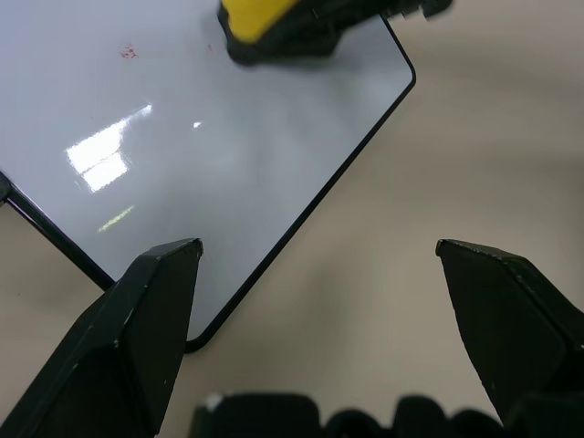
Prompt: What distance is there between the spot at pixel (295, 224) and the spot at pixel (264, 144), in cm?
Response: About 4.3 centimetres.

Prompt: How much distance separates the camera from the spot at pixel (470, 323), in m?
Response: Depth: 0.086 metres.

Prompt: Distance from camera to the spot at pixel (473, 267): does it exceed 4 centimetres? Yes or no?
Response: Yes

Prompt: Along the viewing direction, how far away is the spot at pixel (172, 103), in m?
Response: Its depth is about 0.156 metres.

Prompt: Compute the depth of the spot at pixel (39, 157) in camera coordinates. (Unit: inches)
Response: Its depth is about 4.7 inches.

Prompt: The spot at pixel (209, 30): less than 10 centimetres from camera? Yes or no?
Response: No

